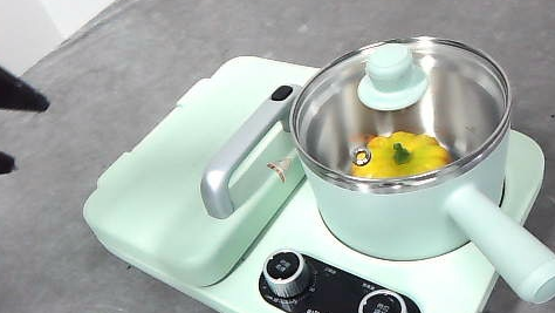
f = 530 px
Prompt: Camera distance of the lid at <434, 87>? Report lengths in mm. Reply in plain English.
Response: The estimated depth of the lid at <434, 87> from the camera is 402 millimetres.

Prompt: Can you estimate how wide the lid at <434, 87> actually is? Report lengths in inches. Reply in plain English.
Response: The estimated width of the lid at <434, 87> is 4.2 inches.

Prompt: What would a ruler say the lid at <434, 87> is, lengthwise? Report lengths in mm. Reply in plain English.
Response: Lengthwise, the lid at <434, 87> comes in at around 155 millimetres.

